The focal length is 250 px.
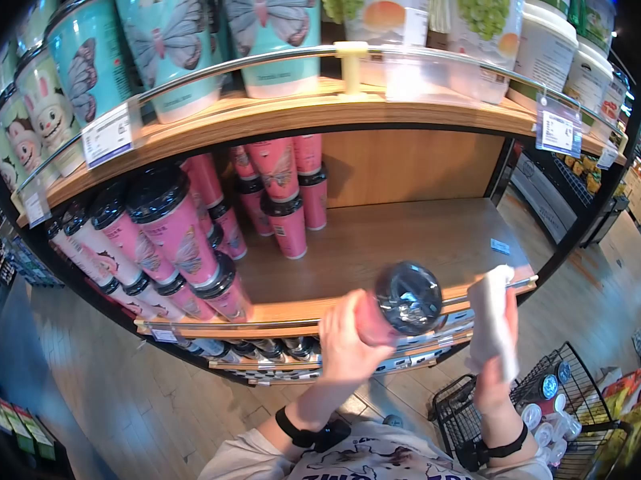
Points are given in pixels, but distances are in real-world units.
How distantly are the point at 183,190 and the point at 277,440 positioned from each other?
0.361 metres

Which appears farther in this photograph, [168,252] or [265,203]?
[265,203]

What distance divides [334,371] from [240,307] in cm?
24.6

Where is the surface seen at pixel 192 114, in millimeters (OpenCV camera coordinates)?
(-109, -107, 169)

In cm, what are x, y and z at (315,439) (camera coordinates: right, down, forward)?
(-0.9, 30.1, 28.2)

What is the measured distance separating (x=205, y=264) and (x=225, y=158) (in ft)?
1.156

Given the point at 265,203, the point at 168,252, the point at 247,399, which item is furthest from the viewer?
the point at 247,399

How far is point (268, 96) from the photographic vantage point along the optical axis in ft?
0.536

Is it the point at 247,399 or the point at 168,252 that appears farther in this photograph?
the point at 247,399

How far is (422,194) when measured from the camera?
684 mm

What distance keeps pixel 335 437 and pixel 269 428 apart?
0.104m

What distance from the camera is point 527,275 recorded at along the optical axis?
1.628 feet

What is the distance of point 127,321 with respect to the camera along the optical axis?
47.5 centimetres

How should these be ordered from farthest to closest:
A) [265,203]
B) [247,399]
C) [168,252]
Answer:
[247,399], [265,203], [168,252]

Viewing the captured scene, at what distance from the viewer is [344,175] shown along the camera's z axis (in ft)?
2.055

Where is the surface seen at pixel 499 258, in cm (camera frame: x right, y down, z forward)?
(49.3, 5.0, 54.8)

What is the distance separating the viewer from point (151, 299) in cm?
41.0

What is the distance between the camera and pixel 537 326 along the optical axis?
5.202 feet

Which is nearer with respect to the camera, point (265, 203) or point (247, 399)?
point (265, 203)

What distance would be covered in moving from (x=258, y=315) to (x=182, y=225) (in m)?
0.303

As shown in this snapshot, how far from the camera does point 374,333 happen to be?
301 millimetres

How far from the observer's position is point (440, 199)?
0.703m

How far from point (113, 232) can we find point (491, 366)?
473mm
